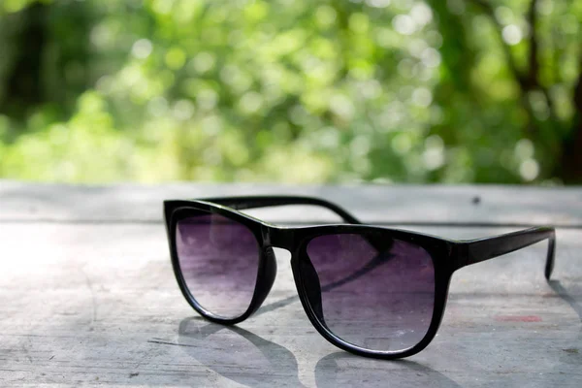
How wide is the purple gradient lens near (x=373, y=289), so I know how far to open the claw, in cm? 5.1
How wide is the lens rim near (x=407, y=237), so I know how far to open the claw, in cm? 6.4
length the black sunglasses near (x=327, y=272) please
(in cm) 16.8
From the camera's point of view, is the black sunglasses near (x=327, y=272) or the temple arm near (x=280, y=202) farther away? temple arm
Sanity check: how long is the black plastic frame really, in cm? 16.8
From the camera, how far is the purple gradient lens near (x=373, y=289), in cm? 42.7
